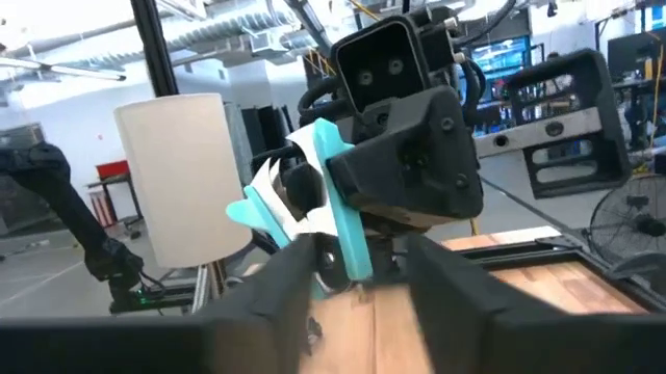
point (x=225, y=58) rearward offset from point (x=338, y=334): 4.82m
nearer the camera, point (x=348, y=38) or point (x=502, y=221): Point (x=348, y=38)
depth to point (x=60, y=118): 4.92m
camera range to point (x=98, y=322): 0.04m
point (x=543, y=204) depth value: 3.31m
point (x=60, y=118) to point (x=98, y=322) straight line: 6.36m
